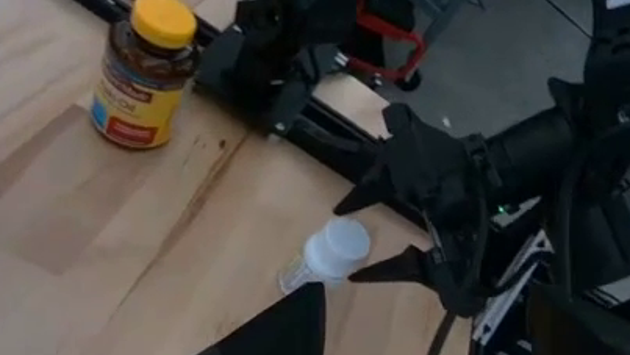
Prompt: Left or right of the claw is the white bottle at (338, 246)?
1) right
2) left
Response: 2) left

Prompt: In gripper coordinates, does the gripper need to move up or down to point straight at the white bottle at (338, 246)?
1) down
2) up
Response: 1) down

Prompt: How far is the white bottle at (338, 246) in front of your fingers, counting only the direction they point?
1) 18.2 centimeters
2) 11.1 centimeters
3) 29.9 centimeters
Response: 3) 29.9 centimeters

